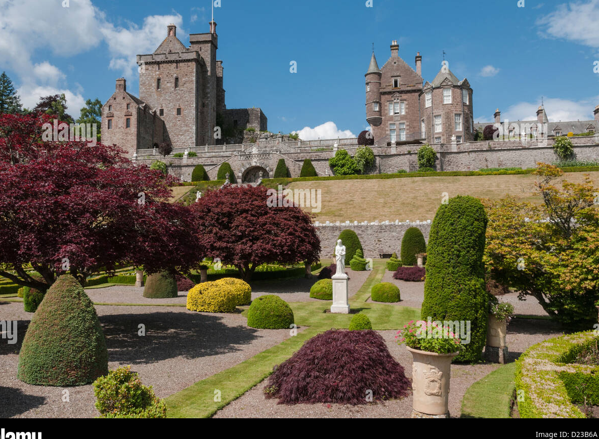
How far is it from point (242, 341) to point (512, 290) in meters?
17.4

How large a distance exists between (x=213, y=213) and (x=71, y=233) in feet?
45.1

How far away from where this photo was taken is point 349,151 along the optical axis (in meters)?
49.5

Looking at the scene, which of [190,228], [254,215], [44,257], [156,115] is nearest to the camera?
[44,257]

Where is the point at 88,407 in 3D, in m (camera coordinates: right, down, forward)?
(-3.50, 3.11, 6.91)

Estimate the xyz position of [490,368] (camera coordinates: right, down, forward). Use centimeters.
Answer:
(449, 352, 994)

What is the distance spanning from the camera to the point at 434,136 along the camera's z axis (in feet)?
168

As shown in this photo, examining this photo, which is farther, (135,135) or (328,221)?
(135,135)

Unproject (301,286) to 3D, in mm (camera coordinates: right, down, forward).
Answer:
(102, 3930, 24848)

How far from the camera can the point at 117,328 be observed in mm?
13334

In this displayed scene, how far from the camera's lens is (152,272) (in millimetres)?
12407

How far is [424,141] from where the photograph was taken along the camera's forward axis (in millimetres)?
51973

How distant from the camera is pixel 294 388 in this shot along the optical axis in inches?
294

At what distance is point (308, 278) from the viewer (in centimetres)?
2747

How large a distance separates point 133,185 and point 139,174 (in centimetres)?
53

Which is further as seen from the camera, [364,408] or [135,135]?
[135,135]

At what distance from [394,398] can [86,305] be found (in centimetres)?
631

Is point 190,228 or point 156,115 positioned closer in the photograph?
point 190,228

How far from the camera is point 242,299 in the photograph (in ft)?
59.7

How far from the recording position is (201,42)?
6352cm

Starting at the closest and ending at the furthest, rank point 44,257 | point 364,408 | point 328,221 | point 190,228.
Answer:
point 364,408, point 44,257, point 190,228, point 328,221

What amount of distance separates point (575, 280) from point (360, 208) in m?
25.1

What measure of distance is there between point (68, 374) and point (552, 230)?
1527cm
